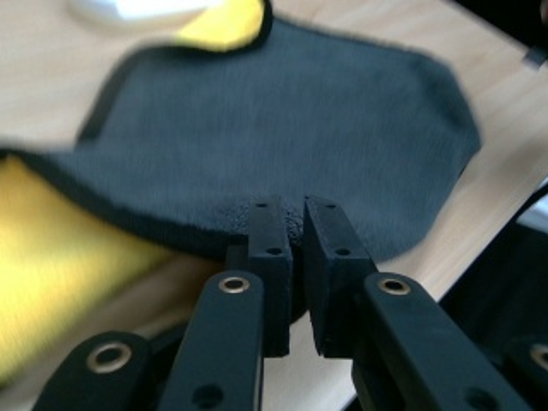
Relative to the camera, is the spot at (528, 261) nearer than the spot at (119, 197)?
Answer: no
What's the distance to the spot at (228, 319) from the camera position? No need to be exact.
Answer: 61 millimeters
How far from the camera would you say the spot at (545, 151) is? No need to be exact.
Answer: 331 millimeters
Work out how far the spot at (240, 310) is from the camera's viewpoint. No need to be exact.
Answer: 64 millimeters
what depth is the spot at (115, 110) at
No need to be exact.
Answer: 216 millimeters
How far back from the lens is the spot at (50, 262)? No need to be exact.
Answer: 149 millimeters
